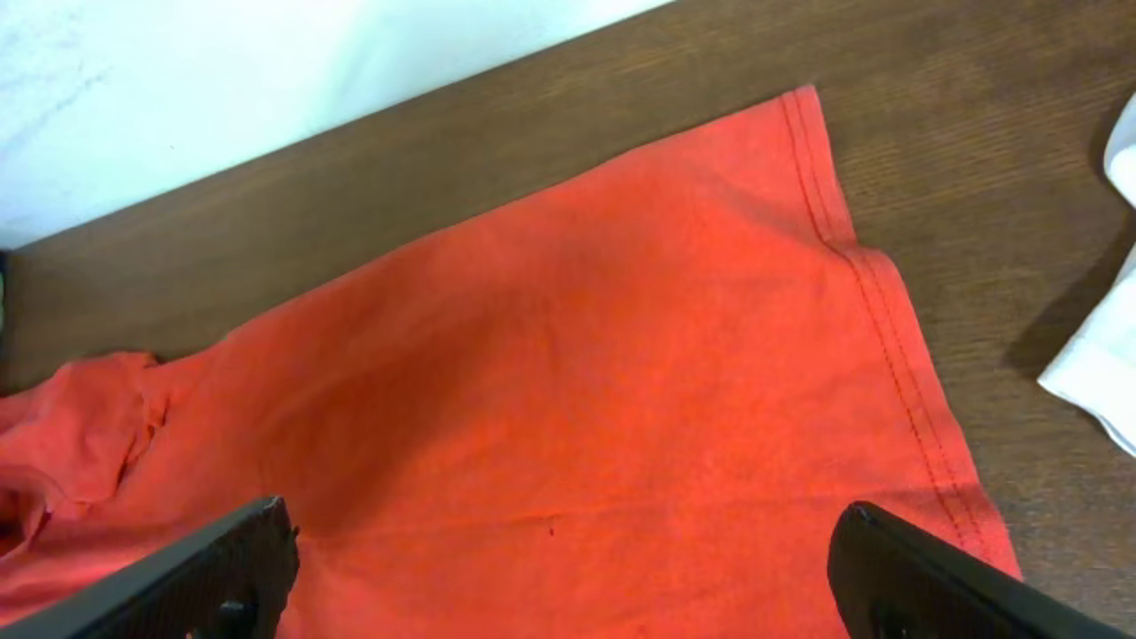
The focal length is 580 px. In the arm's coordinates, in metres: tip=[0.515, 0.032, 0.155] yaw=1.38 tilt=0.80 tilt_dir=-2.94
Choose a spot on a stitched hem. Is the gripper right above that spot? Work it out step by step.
Stitched hem: at (888, 320)
Going straight down, the gripper lands at: (705, 509)
Gap right in the picture ≈ 0.078 m
Gap up in the picture ≈ 0.073 m
Picture right, in the arm's axes = (cos(yaw), sin(yaw)) = (cos(1.38), sin(1.38)) = (0.190, 0.982)
Picture up, in the arm's axes = (-sin(yaw), cos(yaw)) = (-0.982, 0.190)
Move = gap right × picture right + gap up × picture up = 0.078 × (0.190, 0.982) + 0.073 × (-0.982, 0.190) = (-0.057, 0.090) m
Goal = tip + move = (0.515, 0.032) + (-0.057, 0.090) = (0.458, 0.122) m
Distance to move = √((-0.057)² + 0.090²) = 0.107 m
Lined up (within 0.02 m)? 0.107 ≥ 0.02, so no
